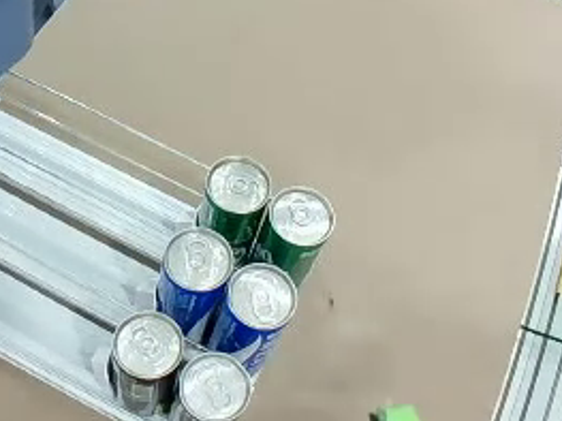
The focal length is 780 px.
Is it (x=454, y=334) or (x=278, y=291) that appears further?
(x=454, y=334)

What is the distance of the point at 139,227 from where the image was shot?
0.71 metres

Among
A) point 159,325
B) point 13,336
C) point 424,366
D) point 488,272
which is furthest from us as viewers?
point 488,272

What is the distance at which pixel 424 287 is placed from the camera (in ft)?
2.47

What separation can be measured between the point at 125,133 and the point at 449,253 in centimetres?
35.2

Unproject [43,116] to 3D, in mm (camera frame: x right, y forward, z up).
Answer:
(-240, 751, 96)

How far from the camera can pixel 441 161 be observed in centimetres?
83.0

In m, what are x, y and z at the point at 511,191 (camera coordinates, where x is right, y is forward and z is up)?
(0.257, 0.830, 0.020)

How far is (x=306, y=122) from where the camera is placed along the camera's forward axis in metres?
0.82

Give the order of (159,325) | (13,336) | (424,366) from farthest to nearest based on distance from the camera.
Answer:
(424,366), (13,336), (159,325)

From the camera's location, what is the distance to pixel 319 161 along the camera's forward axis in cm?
79.6

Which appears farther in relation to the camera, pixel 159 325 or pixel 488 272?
pixel 488 272

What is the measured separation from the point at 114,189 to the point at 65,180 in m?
0.05

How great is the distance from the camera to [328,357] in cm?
69.6

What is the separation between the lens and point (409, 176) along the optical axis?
31.91 inches

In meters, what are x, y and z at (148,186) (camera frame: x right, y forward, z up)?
(-0.127, 0.733, 0.023)

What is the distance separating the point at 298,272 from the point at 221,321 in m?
0.09

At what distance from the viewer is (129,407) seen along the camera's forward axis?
59.2 centimetres

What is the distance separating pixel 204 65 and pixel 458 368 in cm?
41.4

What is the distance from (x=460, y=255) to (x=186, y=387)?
1.189ft

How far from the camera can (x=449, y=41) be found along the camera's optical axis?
0.92 metres

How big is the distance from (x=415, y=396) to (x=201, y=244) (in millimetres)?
270

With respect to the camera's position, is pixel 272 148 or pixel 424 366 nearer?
pixel 424 366
